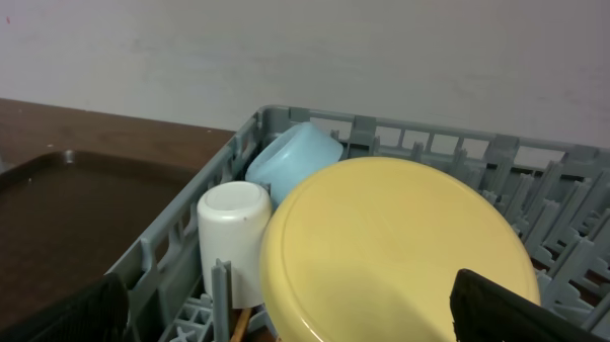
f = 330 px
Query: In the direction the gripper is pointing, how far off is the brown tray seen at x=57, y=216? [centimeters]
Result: 25.8 centimeters
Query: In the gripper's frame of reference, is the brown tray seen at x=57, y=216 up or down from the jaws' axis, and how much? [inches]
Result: down 4.9 inches
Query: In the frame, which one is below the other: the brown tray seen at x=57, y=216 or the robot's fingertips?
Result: the robot's fingertips
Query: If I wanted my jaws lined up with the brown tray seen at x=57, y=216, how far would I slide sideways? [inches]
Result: left 10.5 inches
